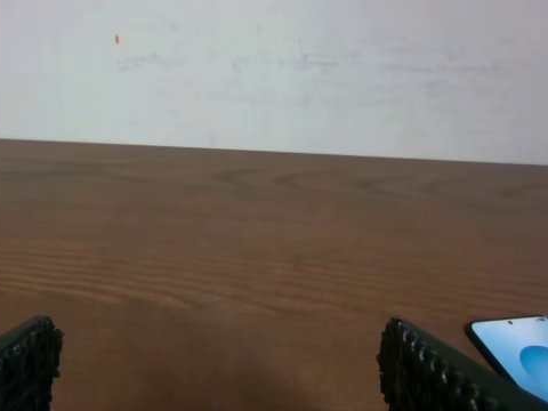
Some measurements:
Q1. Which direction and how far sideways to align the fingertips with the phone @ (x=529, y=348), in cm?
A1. Right 23.4 centimeters.

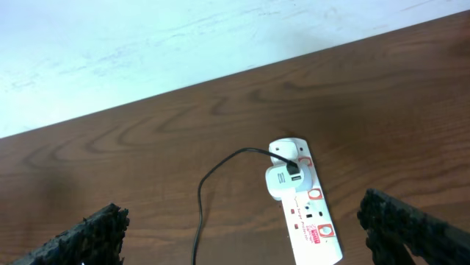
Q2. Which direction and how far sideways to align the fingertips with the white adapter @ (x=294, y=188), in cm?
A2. Right 8.9 centimeters.

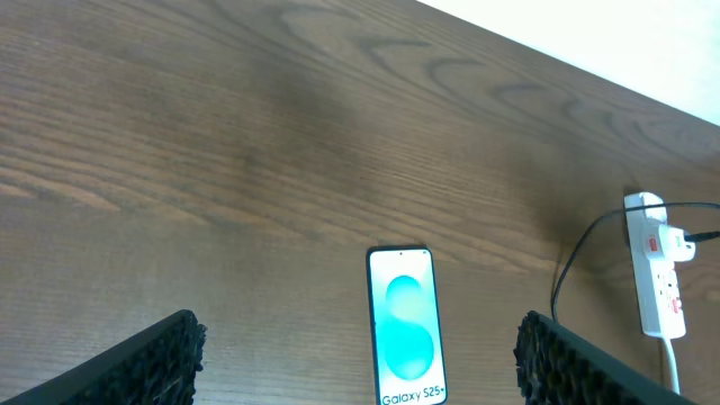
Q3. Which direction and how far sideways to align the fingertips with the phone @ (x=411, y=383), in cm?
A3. Right 4.8 centimeters.

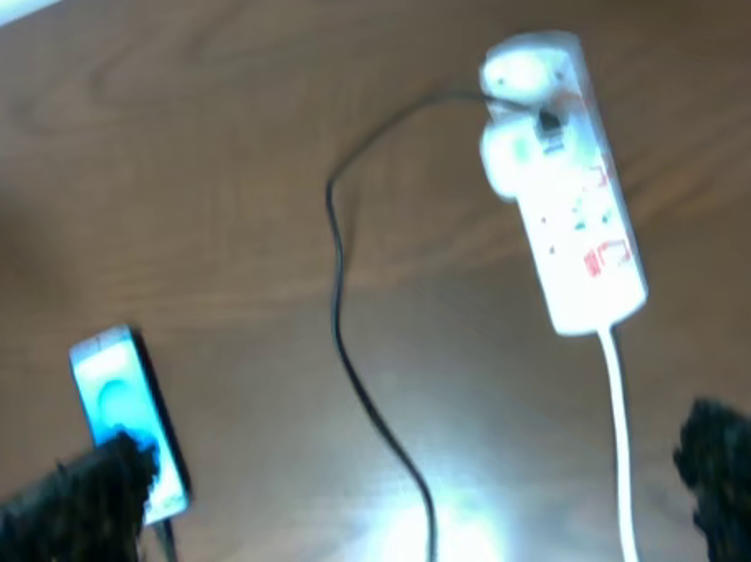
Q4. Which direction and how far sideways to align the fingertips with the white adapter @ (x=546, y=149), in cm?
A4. Right 9.8 centimeters.

